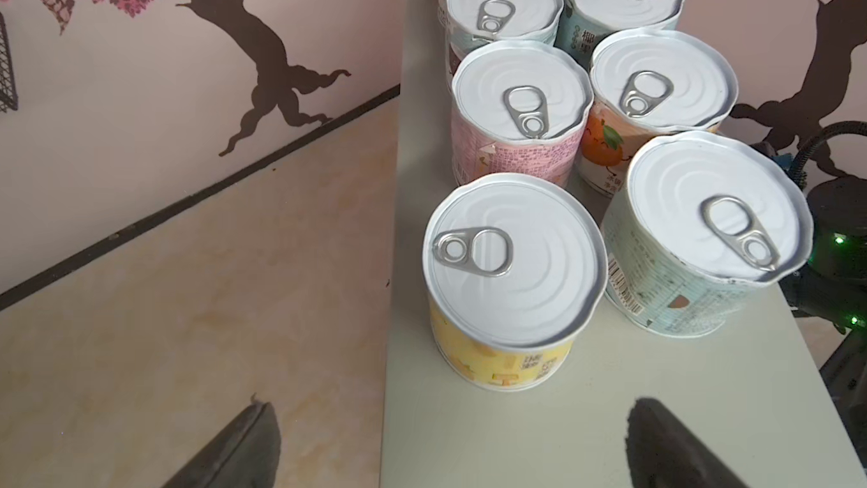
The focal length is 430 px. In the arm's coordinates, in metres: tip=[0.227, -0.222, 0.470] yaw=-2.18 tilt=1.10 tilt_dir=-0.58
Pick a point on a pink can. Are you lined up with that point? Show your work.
Pink can: pixel (524, 94)
Where the gripper would land if lowered straight down: (456, 477)
Offset right in the image ≈ 0.041 m
Offset up in the image ≈ 0.155 m
Image right, in the arm's axes = (cos(yaw), sin(yaw)) = (cos(-2.18), sin(-2.18)) = (-0.572, -0.820)
Image up, in the arm's axes = (-sin(yaw), cos(yaw)) = (0.820, -0.572)
Move = offset right · image right + offset up · image up = 0.041 · (-0.572, -0.820) + 0.155 · (0.820, -0.572) = (0.104, -0.122) m
Goal = tip + move = (0.227, -0.222) + (0.104, -0.122) = (0.331, -0.344) m
Distance to move = √(0.104² + (-0.122)²) = 0.160 m
Lined up (within 0.02 m)? 0.160 ≥ 0.02, so no
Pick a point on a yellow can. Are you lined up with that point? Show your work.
Yellow can: pixel (515, 254)
Where the gripper would land if lowered straight down: (456, 477)
Offset right in the image ≈ 0.027 m
Offset up in the image ≈ 0.068 m
Image right, in the arm's axes = (cos(yaw), sin(yaw)) = (cos(-2.18), sin(-2.18)) = (-0.572, -0.820)
Image up, in the arm's axes = (-sin(yaw), cos(yaw)) = (0.820, -0.572)
Move = offset right · image right + offset up · image up = 0.027 · (-0.572, -0.820) + 0.068 · (0.820, -0.572) = (0.040, -0.061) m
Goal = tip + move = (0.227, -0.222) + (0.040, -0.061) = (0.267, -0.283) m
Distance to move = √(0.040² + (-0.061)²) = 0.073 m
Lined up (within 0.02 m)? 0.073 ≥ 0.02, so no
